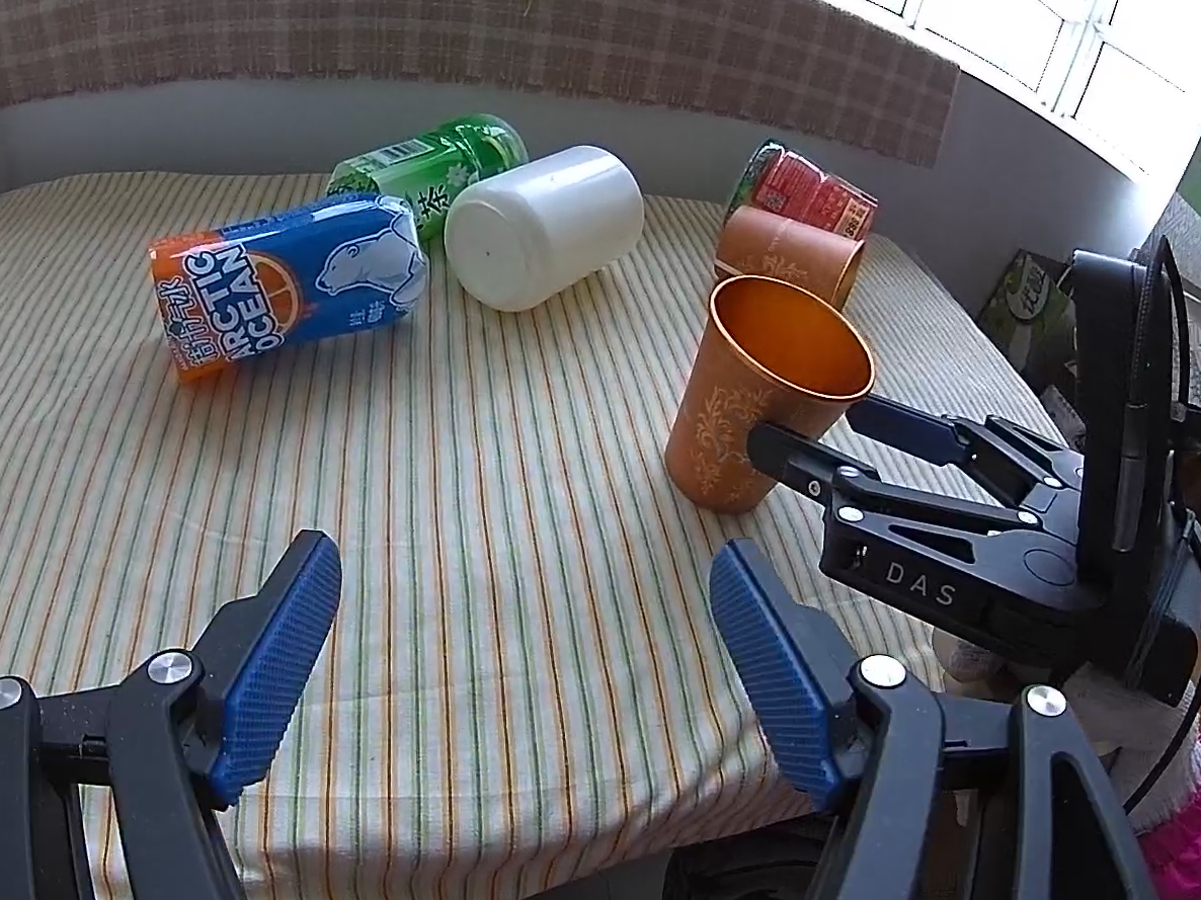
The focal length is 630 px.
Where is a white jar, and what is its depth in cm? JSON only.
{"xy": [554, 220], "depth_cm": 29.7}
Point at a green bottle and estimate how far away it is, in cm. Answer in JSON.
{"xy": [435, 165], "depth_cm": 33.3}
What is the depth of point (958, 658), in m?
0.155
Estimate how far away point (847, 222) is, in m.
0.373
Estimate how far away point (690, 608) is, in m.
0.227
